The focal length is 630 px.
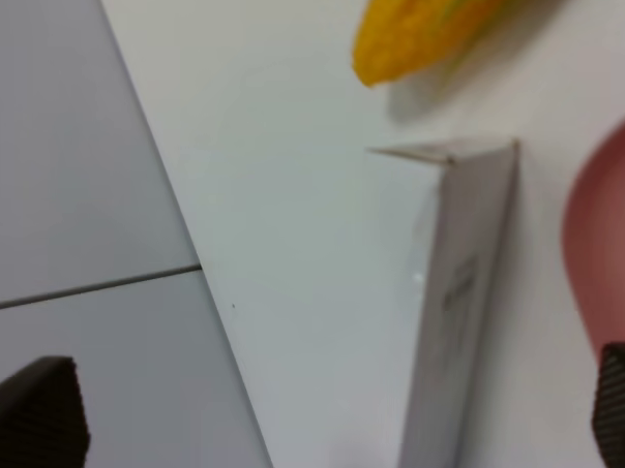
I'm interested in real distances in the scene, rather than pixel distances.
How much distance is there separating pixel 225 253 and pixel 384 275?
0.462ft

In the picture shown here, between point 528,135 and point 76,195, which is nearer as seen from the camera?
point 528,135

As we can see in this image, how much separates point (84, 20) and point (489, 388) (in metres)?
0.389

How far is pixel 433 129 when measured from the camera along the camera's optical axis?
297 mm

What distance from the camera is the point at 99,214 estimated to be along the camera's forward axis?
404 mm

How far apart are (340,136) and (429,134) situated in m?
0.058

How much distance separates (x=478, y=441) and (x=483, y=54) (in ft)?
0.588

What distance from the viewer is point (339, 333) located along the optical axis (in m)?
0.354

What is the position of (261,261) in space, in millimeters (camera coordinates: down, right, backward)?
(18, -32, -397)

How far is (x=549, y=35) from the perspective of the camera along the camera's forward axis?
0.255m

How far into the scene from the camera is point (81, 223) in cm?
39.3

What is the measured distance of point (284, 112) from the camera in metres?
0.374

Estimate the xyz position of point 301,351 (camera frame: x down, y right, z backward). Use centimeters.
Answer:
(7.1, -0.7, -37.9)

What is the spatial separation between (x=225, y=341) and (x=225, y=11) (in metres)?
0.216

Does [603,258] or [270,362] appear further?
[270,362]

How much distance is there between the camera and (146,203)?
1.419 ft

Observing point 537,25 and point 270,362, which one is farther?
point 270,362

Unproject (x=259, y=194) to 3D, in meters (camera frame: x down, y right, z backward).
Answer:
(-0.025, -0.034, -0.397)

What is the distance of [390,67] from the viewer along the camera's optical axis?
266mm

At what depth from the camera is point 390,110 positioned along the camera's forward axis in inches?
12.37

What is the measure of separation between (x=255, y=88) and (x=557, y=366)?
0.238m
